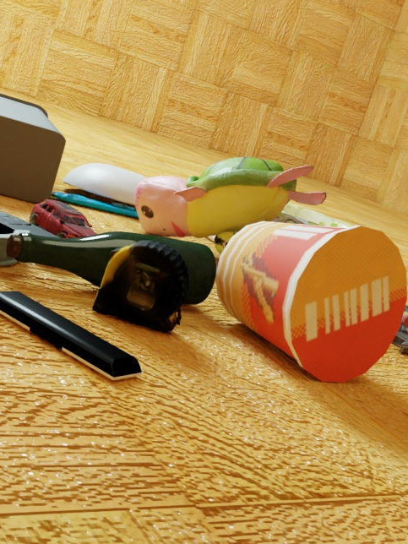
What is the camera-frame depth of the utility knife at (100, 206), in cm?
101.3
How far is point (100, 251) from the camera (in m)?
0.616
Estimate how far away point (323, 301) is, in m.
0.589
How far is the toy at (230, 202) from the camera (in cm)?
93.5
